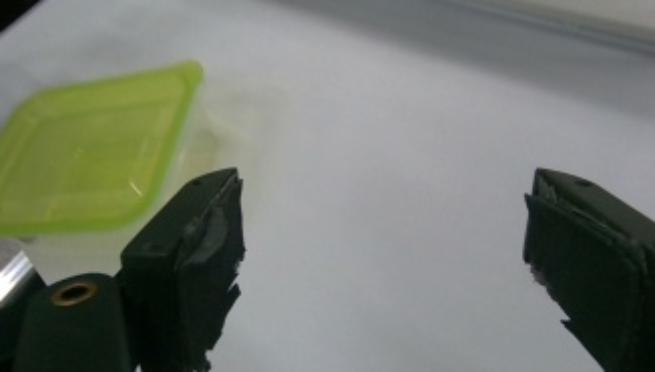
How far away does the container at x=81, y=147 sit from the point where this was shot? A rough figure will do. -> 0.27 meters.
Depth comparison between point x=312, y=127 and point x=585, y=101: which is farther? -> Point x=312, y=127.
Between point x=533, y=316 and point x=647, y=3, which is nearer the lens? -> Point x=533, y=316.
Which is the more faraway one, point x=175, y=49 or point x=603, y=79? -> Point x=175, y=49.
Checking: how far is point x=242, y=306 from my camera right now? A rough figure will do. -> 0.23 meters.
What's the length of the vector from point x=175, y=49 to the container at x=81, y=147? A rough figure will do. -> 0.14 meters.
